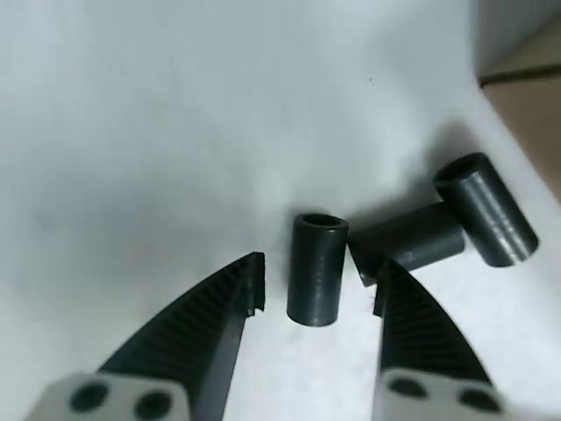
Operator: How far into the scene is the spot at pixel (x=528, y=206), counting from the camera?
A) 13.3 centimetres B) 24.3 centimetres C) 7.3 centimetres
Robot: A
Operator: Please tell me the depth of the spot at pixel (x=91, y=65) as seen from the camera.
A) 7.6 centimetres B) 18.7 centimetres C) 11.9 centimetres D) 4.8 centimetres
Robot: C
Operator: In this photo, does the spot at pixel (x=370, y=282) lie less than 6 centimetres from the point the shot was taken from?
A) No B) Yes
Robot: A
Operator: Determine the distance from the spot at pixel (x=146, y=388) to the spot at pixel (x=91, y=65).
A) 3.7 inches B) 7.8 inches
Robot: A
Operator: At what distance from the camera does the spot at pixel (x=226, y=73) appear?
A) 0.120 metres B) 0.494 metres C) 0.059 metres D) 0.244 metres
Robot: A
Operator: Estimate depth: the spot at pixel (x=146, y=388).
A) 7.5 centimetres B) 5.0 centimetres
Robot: A
